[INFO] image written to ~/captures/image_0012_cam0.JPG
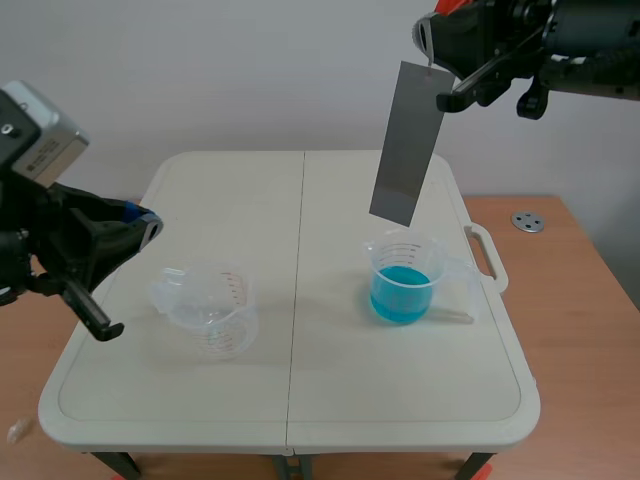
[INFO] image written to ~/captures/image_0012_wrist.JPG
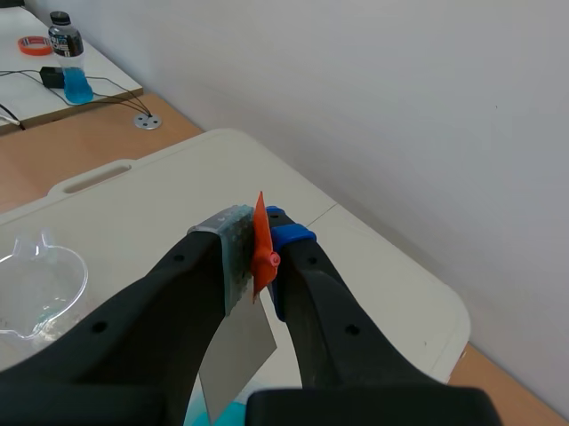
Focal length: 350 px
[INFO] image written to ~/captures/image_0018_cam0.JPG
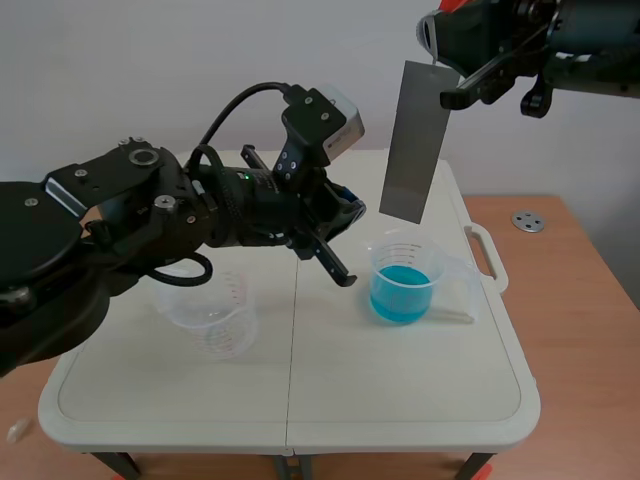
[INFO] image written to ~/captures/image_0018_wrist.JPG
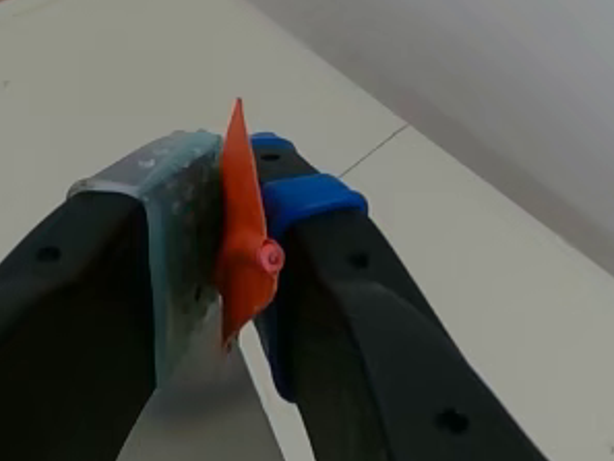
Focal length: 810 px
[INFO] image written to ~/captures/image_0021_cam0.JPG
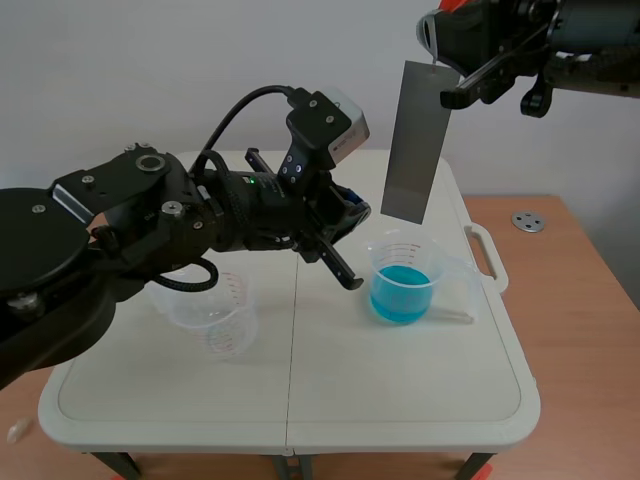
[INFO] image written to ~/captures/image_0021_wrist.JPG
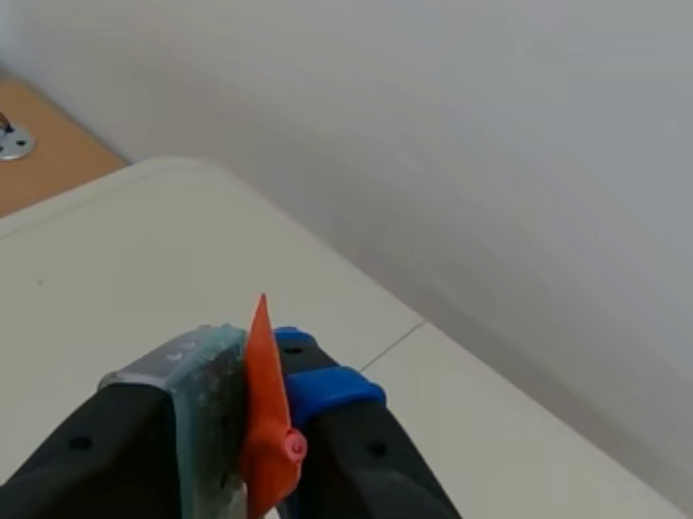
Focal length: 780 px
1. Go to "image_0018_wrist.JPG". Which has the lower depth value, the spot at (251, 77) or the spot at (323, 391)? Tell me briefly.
The spot at (323, 391) is closest.
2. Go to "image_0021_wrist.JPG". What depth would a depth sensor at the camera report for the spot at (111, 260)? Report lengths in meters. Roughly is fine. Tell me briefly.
The spot at (111, 260) sits about 0.57 meters away.
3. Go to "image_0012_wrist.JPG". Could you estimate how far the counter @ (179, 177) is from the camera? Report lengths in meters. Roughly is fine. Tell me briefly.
Somewhere near 0.56 meters.
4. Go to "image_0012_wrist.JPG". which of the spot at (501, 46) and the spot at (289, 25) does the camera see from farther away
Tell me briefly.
I'd go with the spot at (289, 25).
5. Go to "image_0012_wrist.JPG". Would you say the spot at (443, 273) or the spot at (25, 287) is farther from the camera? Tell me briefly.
the spot at (443, 273)
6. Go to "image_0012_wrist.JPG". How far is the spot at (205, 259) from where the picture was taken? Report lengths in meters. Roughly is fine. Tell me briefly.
I'd estimate 0.09 meters.
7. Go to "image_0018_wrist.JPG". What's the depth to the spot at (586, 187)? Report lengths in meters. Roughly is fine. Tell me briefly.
About 0.68 meters from the camera.
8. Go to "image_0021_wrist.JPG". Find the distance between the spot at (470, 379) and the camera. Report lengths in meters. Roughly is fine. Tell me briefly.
Roughly 0.56 meters from the viewpoint.
